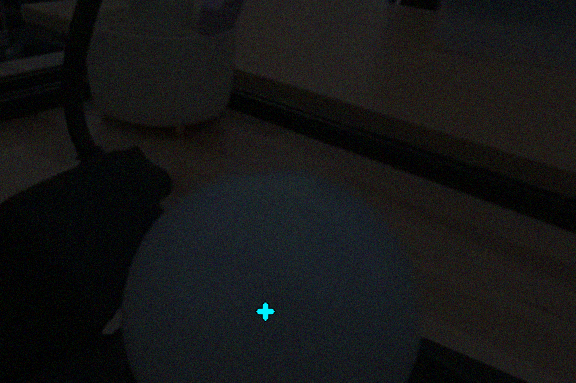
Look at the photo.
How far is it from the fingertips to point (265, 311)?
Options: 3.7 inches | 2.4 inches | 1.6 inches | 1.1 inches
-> 1.1 inches
